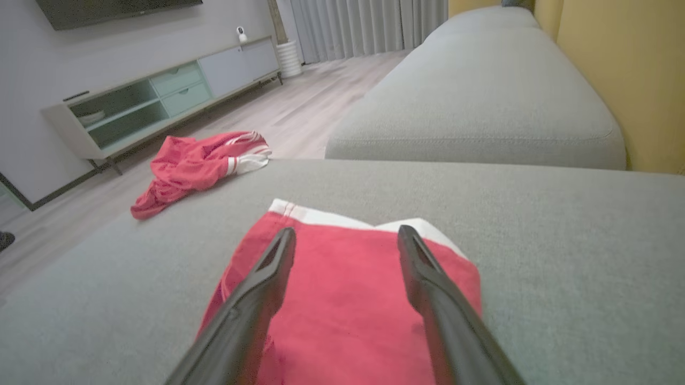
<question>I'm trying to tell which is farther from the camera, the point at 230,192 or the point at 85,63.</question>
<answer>It's the point at 85,63.</answer>
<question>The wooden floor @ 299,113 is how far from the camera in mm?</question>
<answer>The camera is 2012 millimeters from the wooden floor @ 299,113.</answer>
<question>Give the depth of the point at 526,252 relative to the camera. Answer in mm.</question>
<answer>It's 201 millimeters away.</answer>
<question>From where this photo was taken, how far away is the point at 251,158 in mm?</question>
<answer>475 millimeters, roughly.</answer>
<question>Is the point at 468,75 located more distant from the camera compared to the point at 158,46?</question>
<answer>no</answer>
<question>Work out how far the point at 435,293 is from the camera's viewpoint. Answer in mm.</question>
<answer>The camera is 78 millimeters from the point at 435,293.</answer>
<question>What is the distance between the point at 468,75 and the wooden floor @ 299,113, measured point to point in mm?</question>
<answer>I get 1577 millimeters.</answer>
